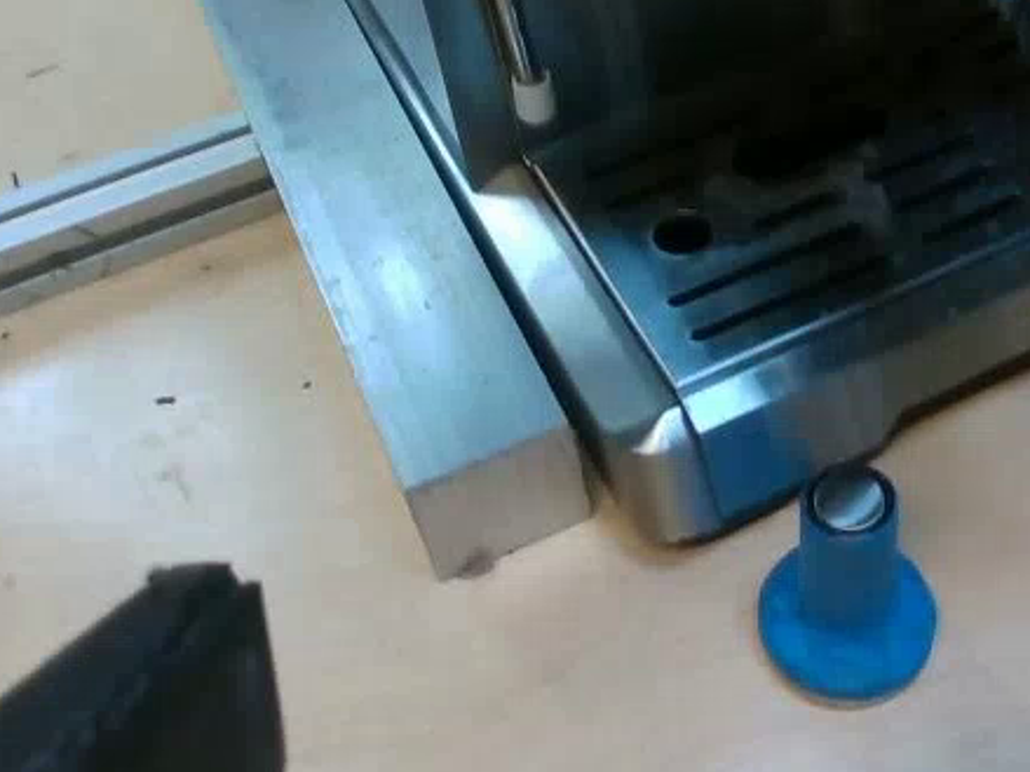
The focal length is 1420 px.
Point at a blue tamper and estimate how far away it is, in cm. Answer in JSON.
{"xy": [848, 592], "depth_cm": 37.4}
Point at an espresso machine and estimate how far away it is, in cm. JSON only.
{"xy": [848, 41], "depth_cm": 49.6}
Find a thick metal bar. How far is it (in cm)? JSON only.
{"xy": [355, 205], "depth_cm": 47.5}
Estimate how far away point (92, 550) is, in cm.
45.8
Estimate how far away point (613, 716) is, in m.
0.40
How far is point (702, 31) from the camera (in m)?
0.47
